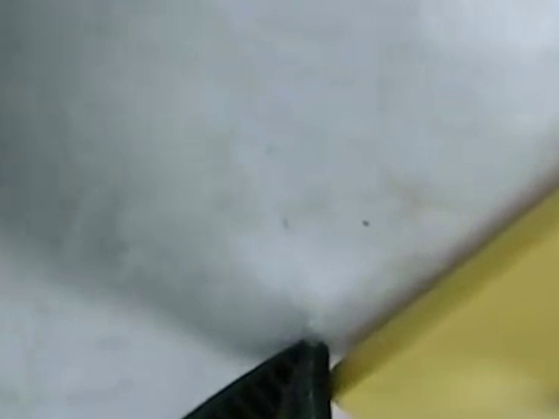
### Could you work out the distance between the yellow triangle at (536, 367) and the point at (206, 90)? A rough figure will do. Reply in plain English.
I get 3 in.

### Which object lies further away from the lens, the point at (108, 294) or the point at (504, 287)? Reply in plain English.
That would be the point at (108, 294).

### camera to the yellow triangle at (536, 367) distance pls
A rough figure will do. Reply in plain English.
Roughly 5 in.

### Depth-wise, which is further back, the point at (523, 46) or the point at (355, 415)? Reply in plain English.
Probably the point at (355, 415).

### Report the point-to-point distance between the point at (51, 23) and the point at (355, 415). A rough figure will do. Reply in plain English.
About 3 in.

